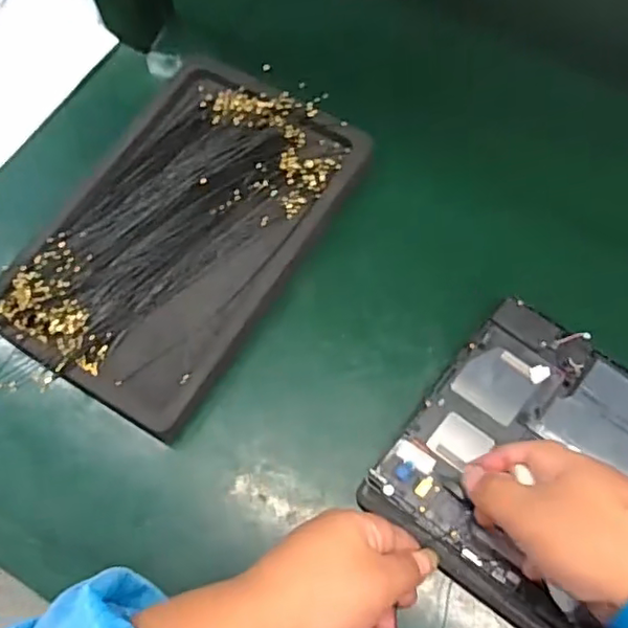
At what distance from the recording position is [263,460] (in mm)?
383

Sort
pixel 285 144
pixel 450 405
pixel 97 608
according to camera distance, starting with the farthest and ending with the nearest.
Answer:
pixel 285 144, pixel 450 405, pixel 97 608

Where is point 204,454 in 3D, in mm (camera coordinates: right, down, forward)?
(-67, 88, 381)

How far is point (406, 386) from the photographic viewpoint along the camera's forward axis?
39.6 cm

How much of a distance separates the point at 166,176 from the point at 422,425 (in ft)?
0.801

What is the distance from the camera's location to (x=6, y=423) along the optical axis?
1.296ft

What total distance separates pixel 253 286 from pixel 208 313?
0.113 ft

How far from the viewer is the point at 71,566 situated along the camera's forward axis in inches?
13.54

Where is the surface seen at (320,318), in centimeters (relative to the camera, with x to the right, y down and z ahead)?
(0.5, 0.5, 41.7)

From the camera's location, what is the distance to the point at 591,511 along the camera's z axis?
0.901 feet

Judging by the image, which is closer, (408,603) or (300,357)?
(408,603)

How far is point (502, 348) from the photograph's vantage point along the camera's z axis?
0.389m

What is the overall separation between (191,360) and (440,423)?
15.8 centimetres

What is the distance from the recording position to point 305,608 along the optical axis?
10.85 inches

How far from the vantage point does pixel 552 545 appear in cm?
27.7

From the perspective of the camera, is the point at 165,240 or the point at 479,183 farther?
the point at 479,183

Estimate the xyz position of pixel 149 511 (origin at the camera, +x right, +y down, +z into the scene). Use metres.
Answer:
(-0.098, 0.119, 0.365)

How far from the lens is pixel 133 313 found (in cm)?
41.0

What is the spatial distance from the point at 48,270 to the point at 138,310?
6.4 centimetres

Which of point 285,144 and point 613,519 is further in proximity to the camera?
point 285,144

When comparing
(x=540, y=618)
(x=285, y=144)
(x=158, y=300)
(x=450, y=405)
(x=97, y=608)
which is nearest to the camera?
(x=97, y=608)

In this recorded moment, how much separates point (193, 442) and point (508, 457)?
0.186 metres

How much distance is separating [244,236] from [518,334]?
0.620 feet
